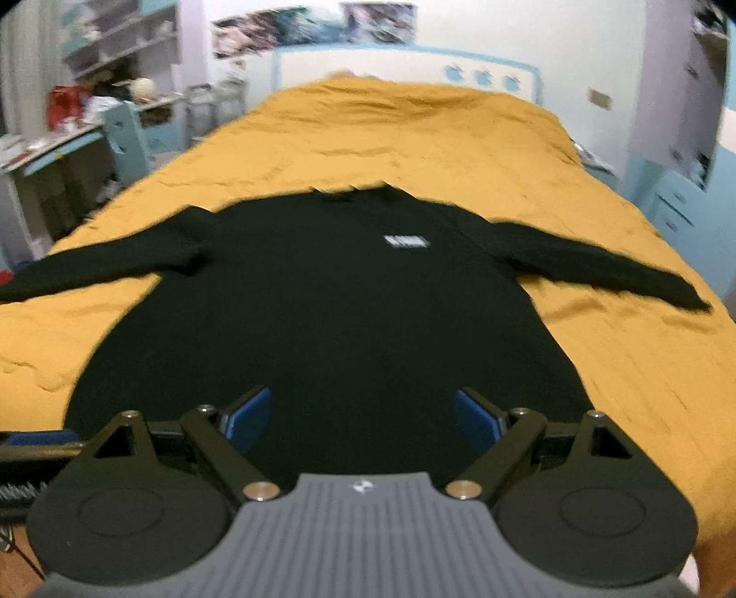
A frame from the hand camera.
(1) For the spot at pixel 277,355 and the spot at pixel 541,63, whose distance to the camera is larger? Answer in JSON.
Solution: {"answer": "spot at pixel 541,63"}
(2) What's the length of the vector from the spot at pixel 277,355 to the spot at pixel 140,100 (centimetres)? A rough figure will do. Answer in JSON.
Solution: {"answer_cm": 220}
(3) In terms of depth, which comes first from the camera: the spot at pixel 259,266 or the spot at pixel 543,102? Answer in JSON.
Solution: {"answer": "spot at pixel 259,266"}
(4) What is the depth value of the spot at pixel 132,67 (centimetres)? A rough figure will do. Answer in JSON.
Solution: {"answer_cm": 168}
